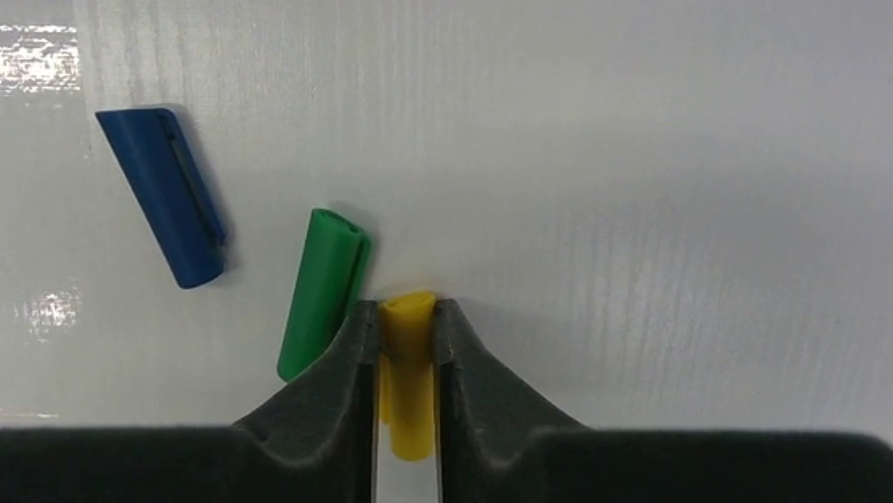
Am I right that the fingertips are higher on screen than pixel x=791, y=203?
no
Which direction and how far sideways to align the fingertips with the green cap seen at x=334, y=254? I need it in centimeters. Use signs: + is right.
-1.5
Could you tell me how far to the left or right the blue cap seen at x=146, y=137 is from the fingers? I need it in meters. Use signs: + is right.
-0.053
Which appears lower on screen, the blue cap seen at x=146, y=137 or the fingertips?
the fingertips
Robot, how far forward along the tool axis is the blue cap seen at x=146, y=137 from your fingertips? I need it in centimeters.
1.7
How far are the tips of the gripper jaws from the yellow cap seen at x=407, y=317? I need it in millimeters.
9
